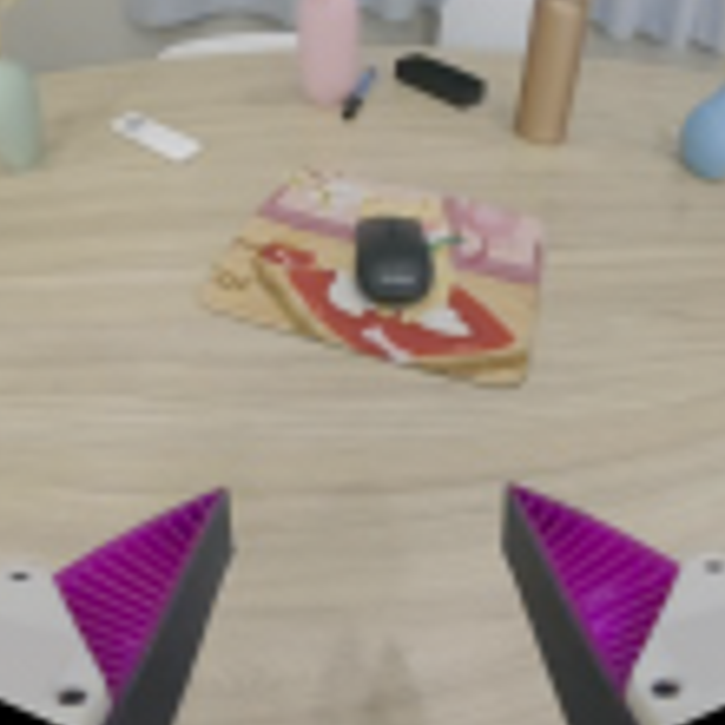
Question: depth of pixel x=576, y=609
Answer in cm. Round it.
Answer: 10 centimetres

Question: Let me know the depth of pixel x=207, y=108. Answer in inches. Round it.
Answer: 25 inches

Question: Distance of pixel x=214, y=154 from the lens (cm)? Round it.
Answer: 57 centimetres

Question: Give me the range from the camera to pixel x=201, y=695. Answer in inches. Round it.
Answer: 10 inches

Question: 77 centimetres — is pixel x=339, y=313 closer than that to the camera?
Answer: Yes

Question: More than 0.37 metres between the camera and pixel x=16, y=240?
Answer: Yes

